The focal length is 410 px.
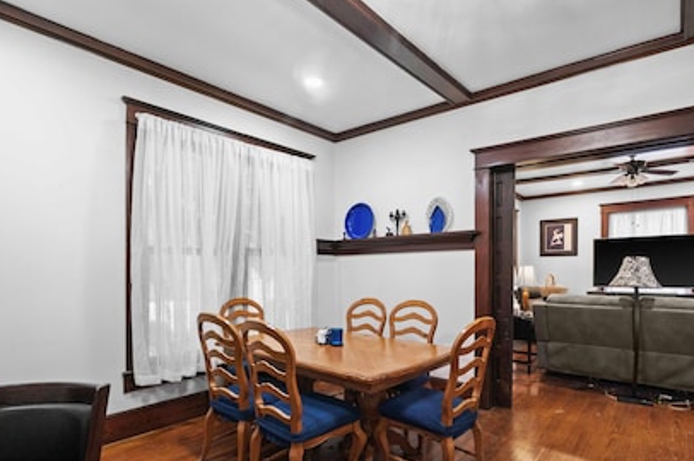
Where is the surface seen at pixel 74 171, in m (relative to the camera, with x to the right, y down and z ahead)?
(-1.78, -0.38, 2.79)

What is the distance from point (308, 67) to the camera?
323 centimetres

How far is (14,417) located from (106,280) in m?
1.82

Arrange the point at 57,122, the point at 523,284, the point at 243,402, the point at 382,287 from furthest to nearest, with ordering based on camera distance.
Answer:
the point at 523,284
the point at 382,287
the point at 57,122
the point at 243,402

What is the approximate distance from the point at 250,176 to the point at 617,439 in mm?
3470

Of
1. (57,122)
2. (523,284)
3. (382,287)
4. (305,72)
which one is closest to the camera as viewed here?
(57,122)

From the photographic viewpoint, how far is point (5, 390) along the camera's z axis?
1227mm

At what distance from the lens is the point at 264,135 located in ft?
13.2

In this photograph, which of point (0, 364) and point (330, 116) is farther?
point (330, 116)

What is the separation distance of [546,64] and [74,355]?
3.86 m

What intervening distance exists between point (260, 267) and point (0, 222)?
1818mm

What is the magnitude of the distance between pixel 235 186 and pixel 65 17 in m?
1.52

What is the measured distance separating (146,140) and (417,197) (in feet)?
7.76

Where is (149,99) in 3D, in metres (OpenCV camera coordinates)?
(-1.47, -0.97, 3.20)

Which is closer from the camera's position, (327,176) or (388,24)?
(388,24)

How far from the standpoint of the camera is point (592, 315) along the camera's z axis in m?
3.90

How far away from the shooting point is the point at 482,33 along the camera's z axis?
2719mm

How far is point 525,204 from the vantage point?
8095 millimetres

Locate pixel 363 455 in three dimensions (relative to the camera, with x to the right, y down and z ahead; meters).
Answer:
(0.11, 1.40, 2.48)

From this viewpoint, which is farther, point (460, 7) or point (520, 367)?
point (520, 367)

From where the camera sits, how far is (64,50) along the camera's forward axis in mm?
2793

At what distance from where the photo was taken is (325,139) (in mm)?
4675

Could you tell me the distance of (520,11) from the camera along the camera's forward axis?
2.47 m
